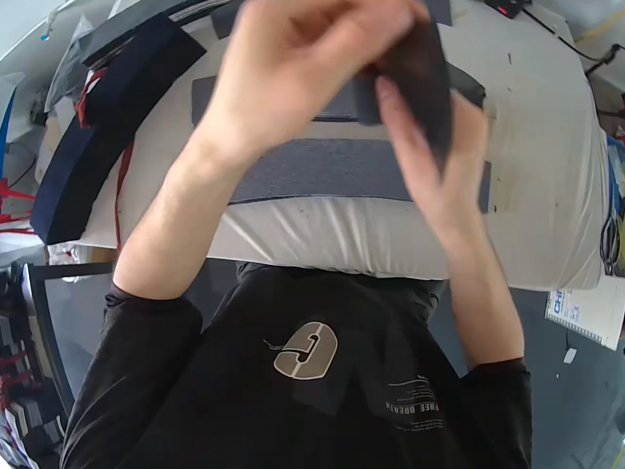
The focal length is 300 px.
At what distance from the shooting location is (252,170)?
46.2 cm

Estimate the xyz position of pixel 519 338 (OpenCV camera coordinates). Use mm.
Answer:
(227, 105, 251)

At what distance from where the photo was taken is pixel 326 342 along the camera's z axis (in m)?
0.312

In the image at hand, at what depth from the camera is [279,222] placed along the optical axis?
0.476m

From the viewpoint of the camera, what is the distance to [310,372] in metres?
0.258

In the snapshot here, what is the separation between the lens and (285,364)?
26.2 cm

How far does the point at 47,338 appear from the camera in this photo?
609 mm

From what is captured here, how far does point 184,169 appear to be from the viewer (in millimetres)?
162

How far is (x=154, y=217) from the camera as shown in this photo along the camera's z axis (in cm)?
19.5

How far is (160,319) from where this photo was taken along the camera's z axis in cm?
24.4

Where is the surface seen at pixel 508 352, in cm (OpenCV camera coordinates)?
(21.0, 11.7, 24.6)

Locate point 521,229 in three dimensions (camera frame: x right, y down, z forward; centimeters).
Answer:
(38.8, -1.8, 45.1)
